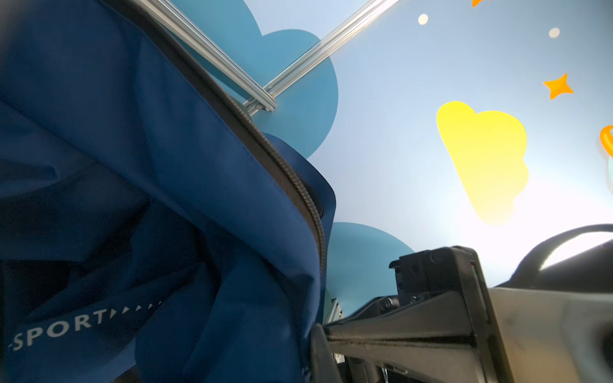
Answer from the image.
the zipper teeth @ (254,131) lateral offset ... 16 mm to the left.
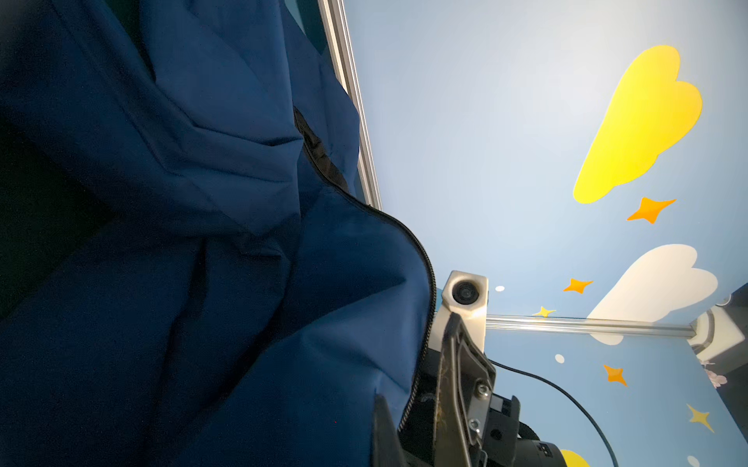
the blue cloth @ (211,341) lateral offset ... 113 mm to the left.
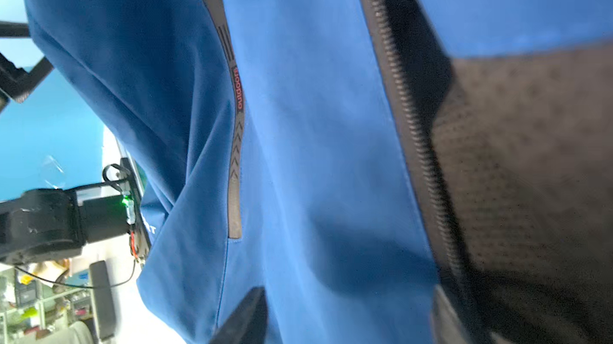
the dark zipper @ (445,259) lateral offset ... 33 mm to the right.
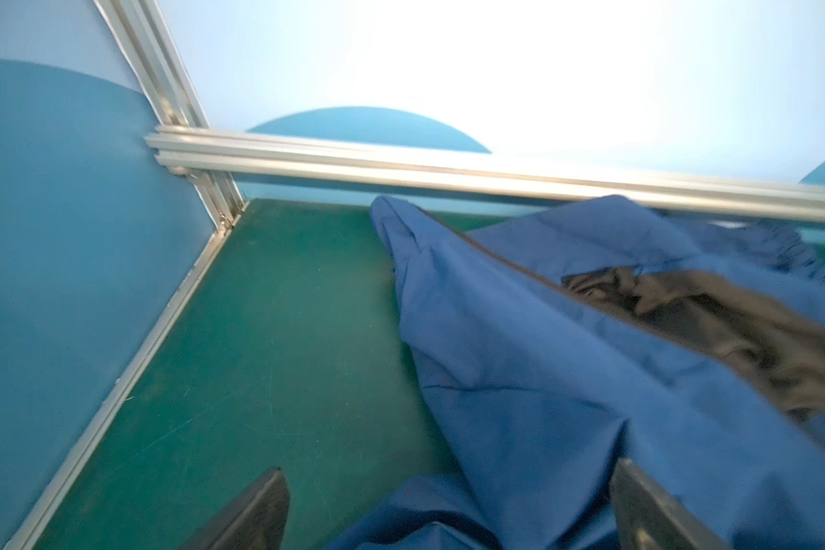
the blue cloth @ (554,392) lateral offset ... 69 mm to the right.
